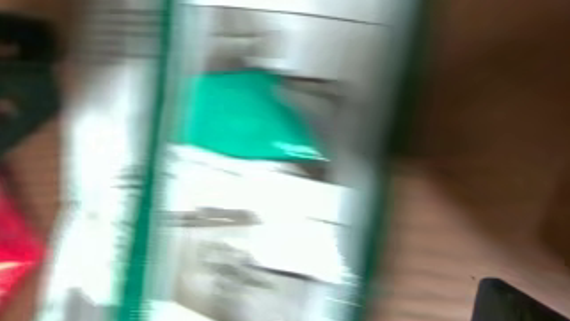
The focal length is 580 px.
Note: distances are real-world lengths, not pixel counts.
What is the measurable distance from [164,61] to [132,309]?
3.09 inches

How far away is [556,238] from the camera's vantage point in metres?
0.115

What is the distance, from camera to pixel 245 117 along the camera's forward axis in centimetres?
14.3

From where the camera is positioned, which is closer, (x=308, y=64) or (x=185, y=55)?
(x=308, y=64)

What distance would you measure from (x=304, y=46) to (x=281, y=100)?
14mm

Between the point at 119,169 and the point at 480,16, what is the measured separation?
0.118 metres

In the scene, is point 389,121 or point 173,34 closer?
point 389,121

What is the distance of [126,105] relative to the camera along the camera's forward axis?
18.4cm

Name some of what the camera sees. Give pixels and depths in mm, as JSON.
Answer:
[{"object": "package", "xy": [244, 132], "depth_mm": 144}]

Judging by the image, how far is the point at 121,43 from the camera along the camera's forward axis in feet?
0.621

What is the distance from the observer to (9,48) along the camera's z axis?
0.592 feet

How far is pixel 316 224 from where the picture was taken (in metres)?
0.133

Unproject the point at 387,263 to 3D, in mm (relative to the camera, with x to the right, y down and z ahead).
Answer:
(23, 23, 138)

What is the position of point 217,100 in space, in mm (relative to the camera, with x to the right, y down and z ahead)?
(-18, -16, 150)

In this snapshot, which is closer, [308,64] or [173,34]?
[308,64]

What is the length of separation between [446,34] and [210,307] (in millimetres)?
91

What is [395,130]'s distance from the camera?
0.132 m

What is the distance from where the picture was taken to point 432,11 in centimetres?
13.0
